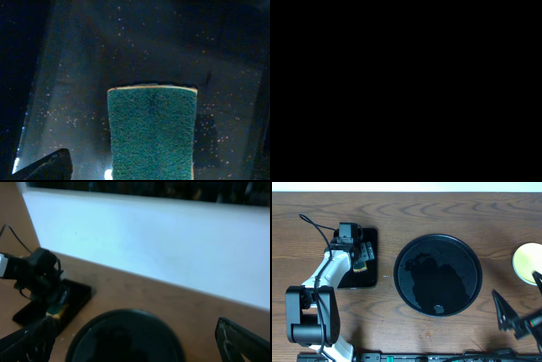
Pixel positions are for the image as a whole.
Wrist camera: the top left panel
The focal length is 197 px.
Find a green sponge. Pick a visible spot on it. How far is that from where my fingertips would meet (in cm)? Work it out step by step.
Where the fingertips would meet: pixel (161, 160), depth ~ 9.5 cm
Green sponge: pixel (151, 140), depth ~ 12.8 cm
Forward = object depth - fingertip depth = 12.8 - 9.5 = 3.3 cm
Right of the fingertips ~ -0.6 cm
Down from the fingertips ~ -0.1 cm
Total distance = sqrt(forward**2 + right**2 + down**2) = sqrt(3.3**2 + (-0.6)**2 + (-0.1)**2) = 3.4 cm
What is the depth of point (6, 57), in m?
0.113
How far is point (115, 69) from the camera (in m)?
0.141
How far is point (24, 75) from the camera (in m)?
0.129
